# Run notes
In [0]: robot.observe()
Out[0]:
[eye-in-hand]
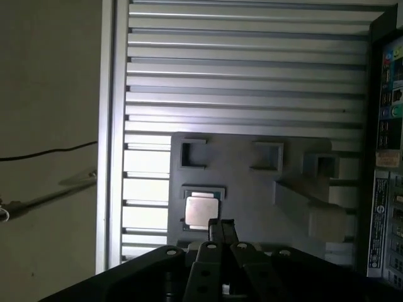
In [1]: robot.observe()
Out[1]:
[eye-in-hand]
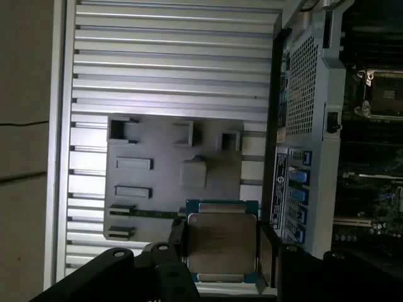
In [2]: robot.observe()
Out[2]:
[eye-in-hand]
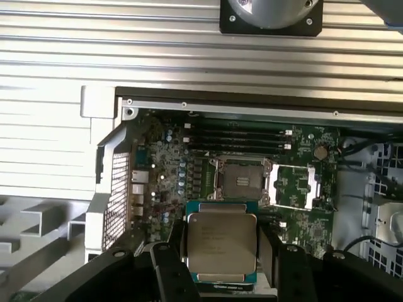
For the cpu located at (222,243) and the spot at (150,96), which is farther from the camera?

spot at (150,96)

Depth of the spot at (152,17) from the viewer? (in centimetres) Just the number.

39.5

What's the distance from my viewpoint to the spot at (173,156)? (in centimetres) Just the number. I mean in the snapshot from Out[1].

40.2

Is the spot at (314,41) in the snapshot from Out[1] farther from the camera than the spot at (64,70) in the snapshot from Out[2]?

No.

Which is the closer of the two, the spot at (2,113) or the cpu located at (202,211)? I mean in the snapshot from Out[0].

cpu located at (202,211)

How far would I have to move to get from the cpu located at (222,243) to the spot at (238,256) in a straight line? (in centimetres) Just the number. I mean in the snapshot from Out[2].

1.3

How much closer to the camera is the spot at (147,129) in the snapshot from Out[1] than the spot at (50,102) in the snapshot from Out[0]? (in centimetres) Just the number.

77.7

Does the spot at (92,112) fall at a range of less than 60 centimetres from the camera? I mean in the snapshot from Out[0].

No.

